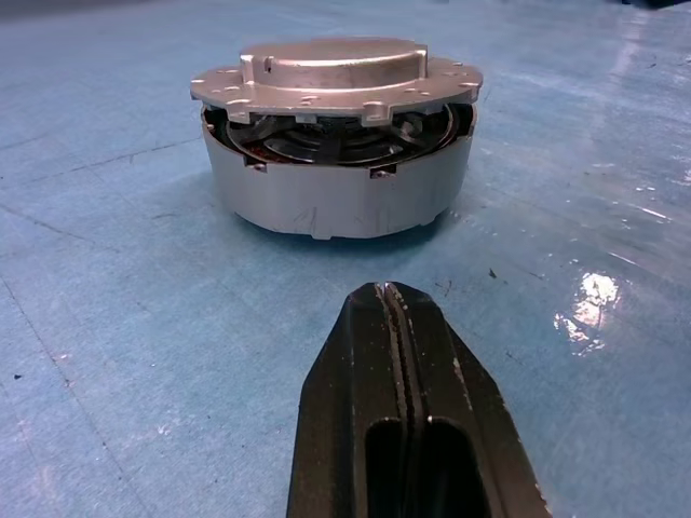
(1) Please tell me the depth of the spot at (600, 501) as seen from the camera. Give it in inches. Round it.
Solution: About 3in.
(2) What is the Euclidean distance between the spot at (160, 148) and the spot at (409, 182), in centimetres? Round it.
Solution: About 13cm.
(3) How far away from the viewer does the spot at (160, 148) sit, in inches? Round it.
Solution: About 8in.
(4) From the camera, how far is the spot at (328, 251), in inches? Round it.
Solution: About 6in.
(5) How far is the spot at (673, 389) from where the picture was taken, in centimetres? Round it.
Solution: About 10cm.
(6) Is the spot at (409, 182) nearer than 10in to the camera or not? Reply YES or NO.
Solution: YES.
